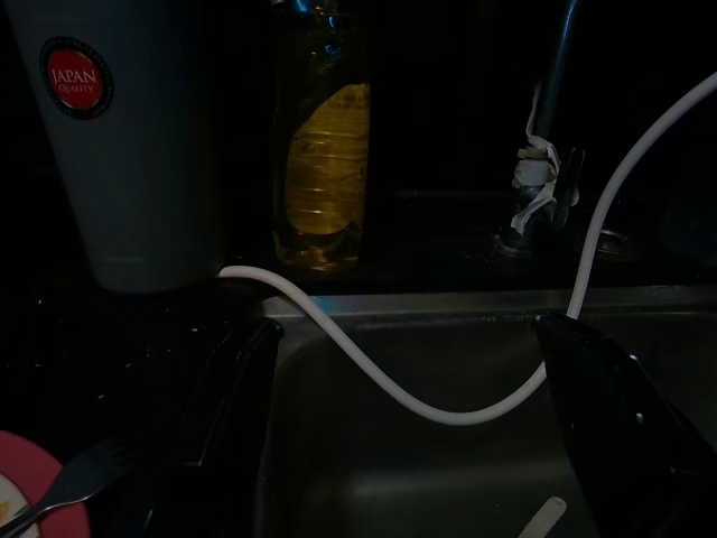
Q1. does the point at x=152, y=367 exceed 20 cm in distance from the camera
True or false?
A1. True.

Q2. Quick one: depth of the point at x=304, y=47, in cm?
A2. 35.0 cm.

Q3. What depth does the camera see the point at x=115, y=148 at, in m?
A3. 0.306 m.

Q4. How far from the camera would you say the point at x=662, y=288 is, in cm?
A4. 46.4 cm.

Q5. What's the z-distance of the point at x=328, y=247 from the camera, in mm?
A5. 426 mm.

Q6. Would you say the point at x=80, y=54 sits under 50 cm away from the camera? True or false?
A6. True.

